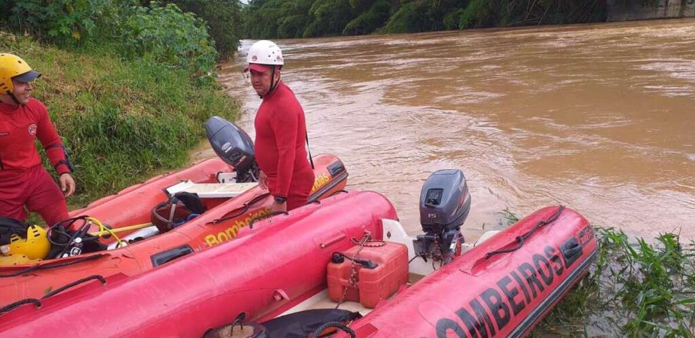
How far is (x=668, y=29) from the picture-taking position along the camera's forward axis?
1659 cm

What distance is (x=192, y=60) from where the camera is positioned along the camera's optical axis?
10.7 metres

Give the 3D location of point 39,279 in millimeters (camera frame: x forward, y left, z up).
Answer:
(2639, 1434, -513)

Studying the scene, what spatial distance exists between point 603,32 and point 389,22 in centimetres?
2092

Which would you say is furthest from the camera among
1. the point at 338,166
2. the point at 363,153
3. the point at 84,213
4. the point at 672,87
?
the point at 672,87

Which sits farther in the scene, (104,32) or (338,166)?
(104,32)

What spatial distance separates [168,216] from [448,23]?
96.6ft

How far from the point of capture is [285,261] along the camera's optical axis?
2877 millimetres

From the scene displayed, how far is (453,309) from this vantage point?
95.1 inches

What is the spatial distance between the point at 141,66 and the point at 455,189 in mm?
6594

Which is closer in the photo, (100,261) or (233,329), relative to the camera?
(233,329)

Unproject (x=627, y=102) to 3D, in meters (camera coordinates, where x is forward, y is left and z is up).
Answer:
(8.00, -3.94, 0.93)

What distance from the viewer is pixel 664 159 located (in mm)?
5633

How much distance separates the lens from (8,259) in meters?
2.84

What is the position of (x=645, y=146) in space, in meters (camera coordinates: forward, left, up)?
(6.10, -3.20, 0.24)

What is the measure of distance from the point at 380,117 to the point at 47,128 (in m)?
5.84

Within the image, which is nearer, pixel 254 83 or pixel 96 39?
pixel 254 83

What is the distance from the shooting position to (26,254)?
9.64 ft

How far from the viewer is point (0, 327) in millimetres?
2107

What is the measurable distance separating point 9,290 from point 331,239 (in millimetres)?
1556

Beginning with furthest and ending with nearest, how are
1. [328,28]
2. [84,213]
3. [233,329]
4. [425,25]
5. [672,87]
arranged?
[328,28] → [425,25] → [672,87] → [84,213] → [233,329]

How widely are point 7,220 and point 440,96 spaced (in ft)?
25.9

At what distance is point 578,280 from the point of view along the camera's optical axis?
326cm
